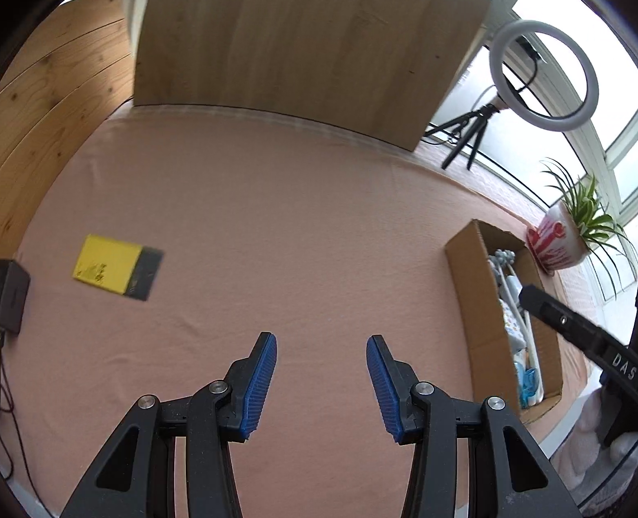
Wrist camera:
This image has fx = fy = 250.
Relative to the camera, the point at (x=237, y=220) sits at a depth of 24 cm.
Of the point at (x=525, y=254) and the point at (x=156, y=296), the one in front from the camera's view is the point at (x=156, y=296).
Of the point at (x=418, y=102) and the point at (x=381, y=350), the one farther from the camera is the point at (x=418, y=102).
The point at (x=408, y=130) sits 40 cm from the camera.
